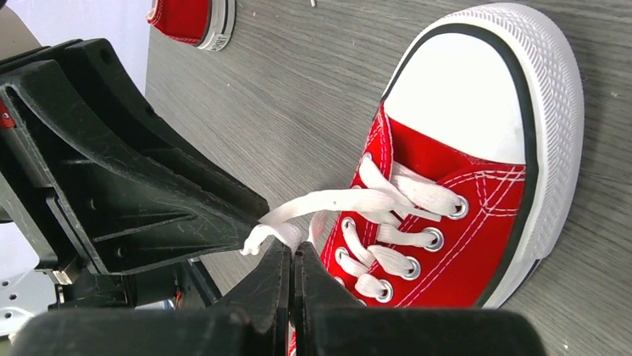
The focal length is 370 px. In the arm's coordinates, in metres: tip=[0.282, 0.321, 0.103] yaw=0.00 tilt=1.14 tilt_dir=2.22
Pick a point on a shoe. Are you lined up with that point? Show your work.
Shoe: pixel (195, 21)
Where the gripper would land if it went straight down: (358, 237)
Gap right in the image: about -0.202 m
Gap up in the image: about 0.166 m
Image right, in the arm's axes = (cos(yaw), sin(yaw)) = (cos(0.00), sin(0.00)) = (1.000, 0.000)
Image up, in the arm's axes = (-sin(yaw), cos(yaw)) = (0.000, 1.000)
Move = gap right * image right + gap up * image up = -0.202 * (1.000, 0.000) + 0.166 * (0.000, 1.000) = (-0.202, 0.166) m
Target = tip + move = (0.282, 0.321) + (-0.202, 0.166) = (0.080, 0.487) m
Distance to move = sqrt((-0.202)^2 + 0.166^2) = 0.261 m
Lined up (within 0.02 m)? 0.261 >= 0.02, so no
